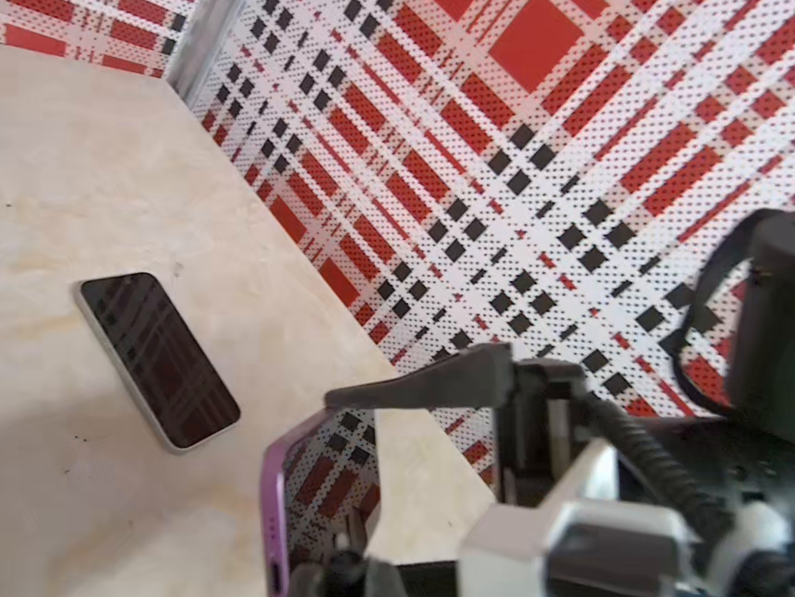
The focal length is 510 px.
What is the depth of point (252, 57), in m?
0.72
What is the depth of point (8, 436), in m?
0.30
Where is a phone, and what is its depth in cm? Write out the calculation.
Location: (178, 389)
Edges: (107, 277), (209, 437)
Apparent span = sqrt((209 - 107)^2 + (437 - 277)^2) = 190 px
Actual span ≈ 14.7 cm
Distance from the camera = focal length * actual span / apparent span = 510 * 14.7 / 190 = 39.5 cm
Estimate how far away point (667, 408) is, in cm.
53.0
